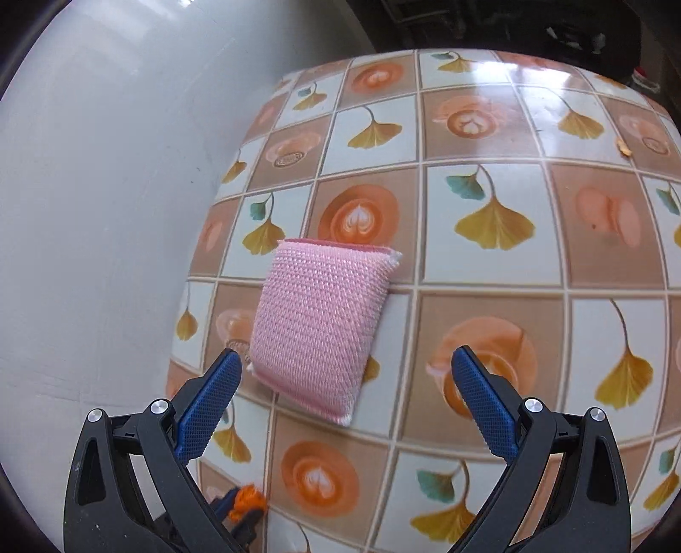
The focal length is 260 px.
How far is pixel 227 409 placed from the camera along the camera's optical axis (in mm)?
202

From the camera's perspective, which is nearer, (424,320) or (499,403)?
(499,403)

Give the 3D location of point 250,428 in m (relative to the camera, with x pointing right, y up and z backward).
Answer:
(-0.085, -0.128, -0.186)

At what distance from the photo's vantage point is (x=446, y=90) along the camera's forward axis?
0.635 feet

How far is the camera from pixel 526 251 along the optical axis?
135 mm

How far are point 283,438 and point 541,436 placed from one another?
18.0 cm

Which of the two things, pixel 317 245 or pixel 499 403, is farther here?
pixel 317 245

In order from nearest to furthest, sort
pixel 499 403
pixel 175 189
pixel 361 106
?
pixel 499 403 → pixel 361 106 → pixel 175 189

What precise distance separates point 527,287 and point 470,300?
37 millimetres

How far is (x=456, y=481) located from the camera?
11.3cm

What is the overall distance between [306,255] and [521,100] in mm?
237

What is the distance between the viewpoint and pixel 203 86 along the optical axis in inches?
10.99

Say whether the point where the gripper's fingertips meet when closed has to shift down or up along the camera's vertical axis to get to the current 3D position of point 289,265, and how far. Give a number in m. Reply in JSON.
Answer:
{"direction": "up", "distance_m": 0.046}

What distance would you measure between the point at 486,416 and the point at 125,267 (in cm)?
37.2

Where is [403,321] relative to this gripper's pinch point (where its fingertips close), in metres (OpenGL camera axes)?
(0.033, 0.010, -0.031)

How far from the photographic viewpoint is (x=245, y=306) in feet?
0.733

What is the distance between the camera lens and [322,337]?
0.479ft

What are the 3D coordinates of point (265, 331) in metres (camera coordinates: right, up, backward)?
(-0.056, -0.035, -0.167)

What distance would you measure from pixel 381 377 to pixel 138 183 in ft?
1.156

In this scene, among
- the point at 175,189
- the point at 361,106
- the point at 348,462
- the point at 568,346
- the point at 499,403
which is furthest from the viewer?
the point at 175,189

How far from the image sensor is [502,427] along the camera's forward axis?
0.062 metres

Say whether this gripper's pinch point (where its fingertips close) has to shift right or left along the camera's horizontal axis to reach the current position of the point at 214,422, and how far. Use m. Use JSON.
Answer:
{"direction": "left", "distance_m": 0.051}

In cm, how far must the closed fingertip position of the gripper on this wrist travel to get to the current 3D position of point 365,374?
4.1

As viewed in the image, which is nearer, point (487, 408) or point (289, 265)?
point (487, 408)

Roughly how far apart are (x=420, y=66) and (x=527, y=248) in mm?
243

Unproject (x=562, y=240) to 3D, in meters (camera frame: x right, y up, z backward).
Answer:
(0.136, 0.025, -0.124)

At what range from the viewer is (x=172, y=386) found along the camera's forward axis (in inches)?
9.65
